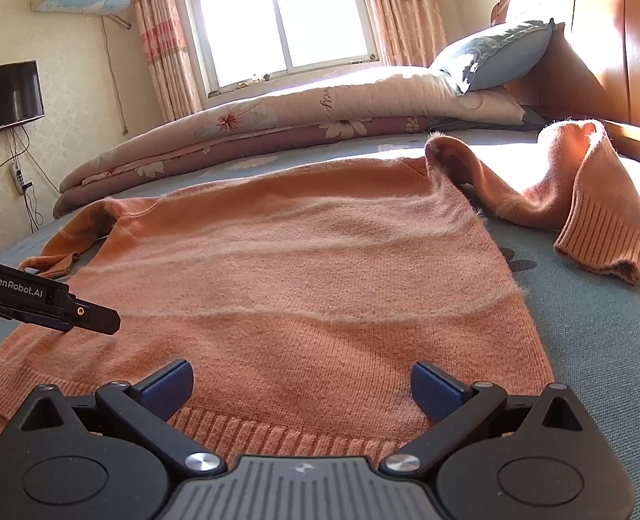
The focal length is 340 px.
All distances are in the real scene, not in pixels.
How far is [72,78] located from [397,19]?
7.806 ft

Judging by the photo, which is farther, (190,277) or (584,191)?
(190,277)

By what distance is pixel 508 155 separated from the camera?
516 millimetres

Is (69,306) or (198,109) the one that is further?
(198,109)

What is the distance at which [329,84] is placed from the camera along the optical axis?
0.952 metres

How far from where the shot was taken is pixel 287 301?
0.215 metres

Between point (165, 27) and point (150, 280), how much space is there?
9.523ft

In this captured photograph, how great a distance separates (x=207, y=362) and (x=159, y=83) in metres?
2.980

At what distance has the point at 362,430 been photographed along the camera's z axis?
0.125 meters

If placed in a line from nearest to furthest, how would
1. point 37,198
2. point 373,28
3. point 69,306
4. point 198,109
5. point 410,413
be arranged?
1. point 410,413
2. point 69,306
3. point 37,198
4. point 373,28
5. point 198,109

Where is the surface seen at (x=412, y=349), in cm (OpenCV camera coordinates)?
(4.6, 4.4, 16.0)

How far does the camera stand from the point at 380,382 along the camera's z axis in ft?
0.484

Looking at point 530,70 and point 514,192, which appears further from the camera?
point 530,70

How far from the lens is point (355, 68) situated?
2266 mm

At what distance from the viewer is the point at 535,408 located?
66 millimetres

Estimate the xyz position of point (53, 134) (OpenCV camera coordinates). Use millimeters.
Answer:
(-1777, -903, 1658)

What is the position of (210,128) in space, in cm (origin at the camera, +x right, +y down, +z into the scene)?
(-35.9, -44.7, 104.3)

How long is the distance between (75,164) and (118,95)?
80.3 centimetres

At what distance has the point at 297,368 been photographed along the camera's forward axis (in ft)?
0.523

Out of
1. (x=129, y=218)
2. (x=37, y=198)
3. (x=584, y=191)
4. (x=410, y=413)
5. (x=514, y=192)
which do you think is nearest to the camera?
(x=410, y=413)

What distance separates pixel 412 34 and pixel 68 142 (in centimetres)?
251.5

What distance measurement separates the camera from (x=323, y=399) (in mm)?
143

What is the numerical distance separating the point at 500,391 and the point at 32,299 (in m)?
0.229
